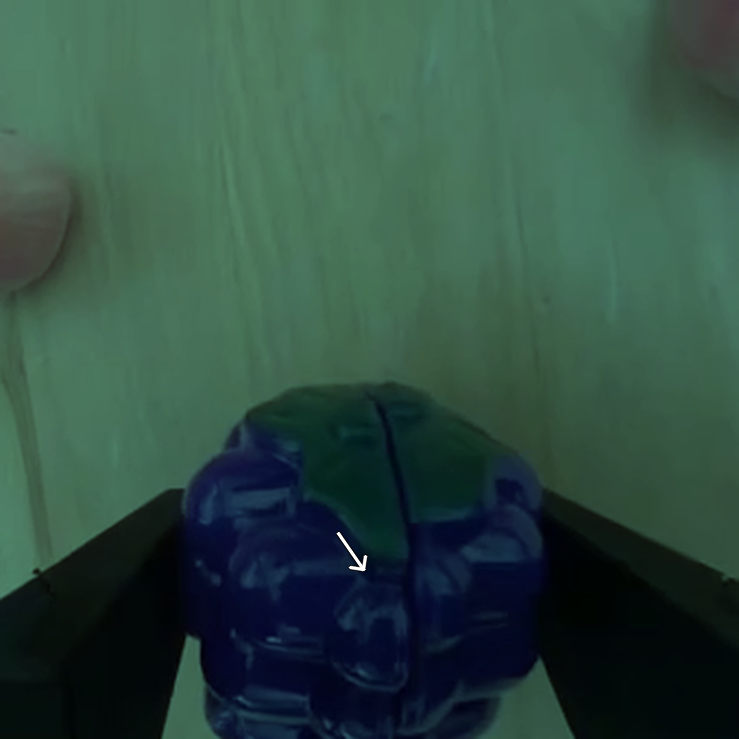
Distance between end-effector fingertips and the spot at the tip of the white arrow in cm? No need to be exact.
3
